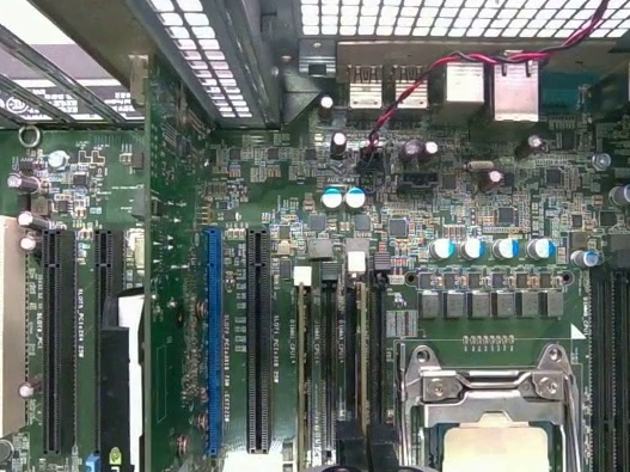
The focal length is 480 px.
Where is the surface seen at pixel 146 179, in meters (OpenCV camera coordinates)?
(-0.045, -0.015, 0.130)

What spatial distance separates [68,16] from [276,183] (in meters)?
0.101

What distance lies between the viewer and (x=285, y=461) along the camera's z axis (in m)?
0.191

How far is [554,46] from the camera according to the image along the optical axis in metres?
0.169

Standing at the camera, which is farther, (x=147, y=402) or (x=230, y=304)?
(x=230, y=304)

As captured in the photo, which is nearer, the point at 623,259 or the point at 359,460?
the point at 359,460

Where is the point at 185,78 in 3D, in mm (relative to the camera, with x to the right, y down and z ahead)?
(-40, -48, 150)

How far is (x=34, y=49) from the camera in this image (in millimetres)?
139

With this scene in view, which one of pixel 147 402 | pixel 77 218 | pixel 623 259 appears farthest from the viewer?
pixel 77 218

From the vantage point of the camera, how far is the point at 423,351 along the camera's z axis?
7.67 inches

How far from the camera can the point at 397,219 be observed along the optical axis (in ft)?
0.647

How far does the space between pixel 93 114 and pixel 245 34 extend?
93 mm

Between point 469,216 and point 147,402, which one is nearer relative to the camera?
point 147,402

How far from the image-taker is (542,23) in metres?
0.156

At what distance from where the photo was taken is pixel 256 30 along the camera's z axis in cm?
13.6

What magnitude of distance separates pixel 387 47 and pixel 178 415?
143mm

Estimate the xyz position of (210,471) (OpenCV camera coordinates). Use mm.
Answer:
(-42, 95, 187)

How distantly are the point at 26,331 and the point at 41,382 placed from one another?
22mm

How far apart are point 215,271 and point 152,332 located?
6.5 centimetres

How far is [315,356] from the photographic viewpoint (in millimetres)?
193

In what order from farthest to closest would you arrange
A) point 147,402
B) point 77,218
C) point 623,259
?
1. point 77,218
2. point 623,259
3. point 147,402

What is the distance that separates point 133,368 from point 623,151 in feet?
0.685

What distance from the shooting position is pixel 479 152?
0.200 meters
